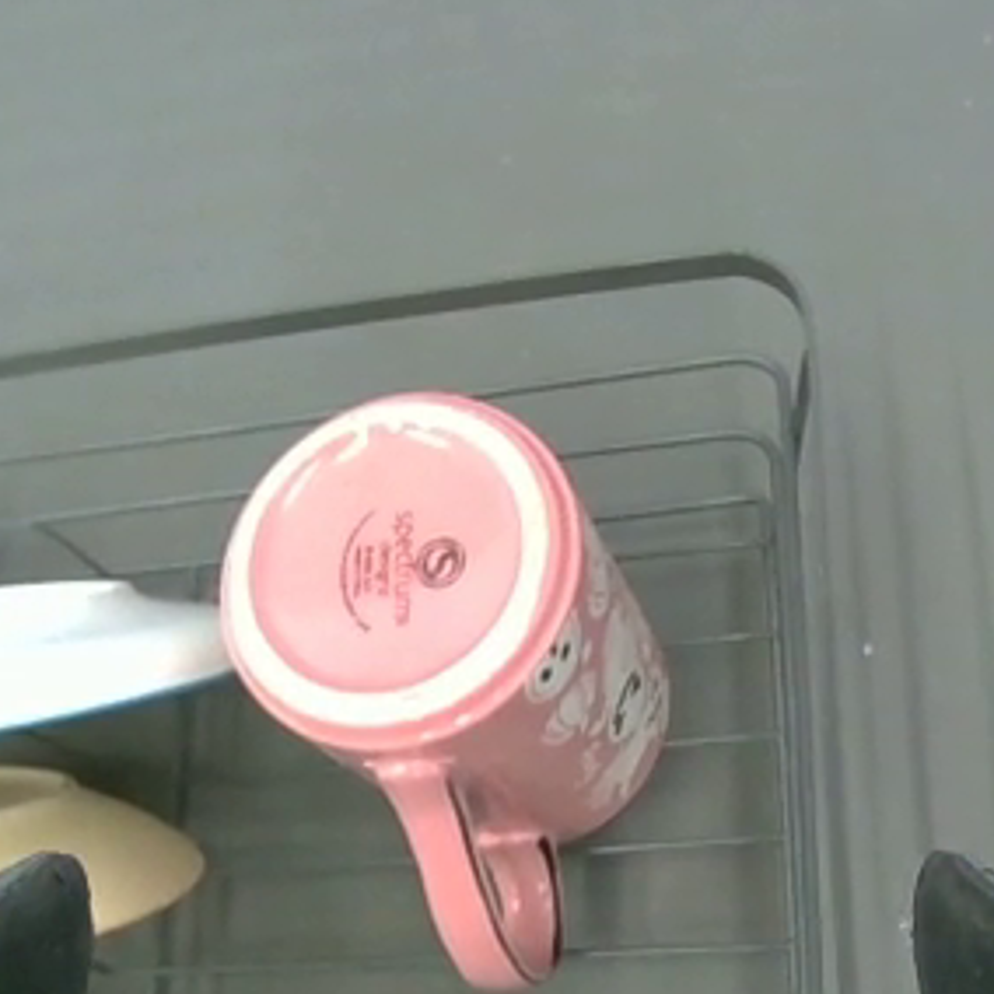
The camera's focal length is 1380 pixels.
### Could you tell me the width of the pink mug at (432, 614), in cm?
7.6 cm.

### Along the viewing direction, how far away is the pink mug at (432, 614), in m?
0.299 m.

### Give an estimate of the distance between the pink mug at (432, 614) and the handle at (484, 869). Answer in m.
0.067 m.

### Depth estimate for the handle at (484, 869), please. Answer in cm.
32.8 cm.

